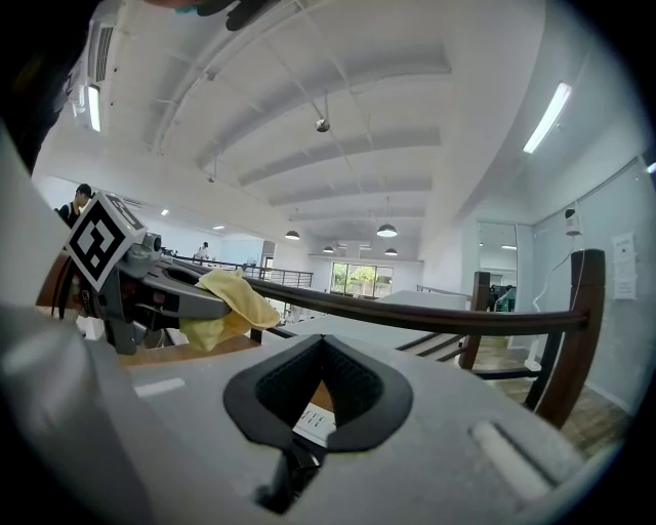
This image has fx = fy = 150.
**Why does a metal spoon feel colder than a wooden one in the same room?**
Metal conducts heat away from your hand faster than wood does.

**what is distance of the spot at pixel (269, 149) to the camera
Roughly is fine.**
3.1 m

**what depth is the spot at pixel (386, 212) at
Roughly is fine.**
5.2 m

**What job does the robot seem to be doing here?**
It seems to be handling a yellow cloth, perhaps to wipe or tidy something.

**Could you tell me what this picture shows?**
A fisheye view from a gripper camera shows a bright white room with a curved ceiling, a dark handrail, hanging lamps, and another gripper with a black-and-white marker holding a yellow cloth.

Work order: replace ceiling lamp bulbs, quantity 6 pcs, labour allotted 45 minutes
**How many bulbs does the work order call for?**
The work order calls for 6 bulbs.

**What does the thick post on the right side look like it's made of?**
Dark brown wood

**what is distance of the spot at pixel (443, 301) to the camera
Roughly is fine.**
1.6 m

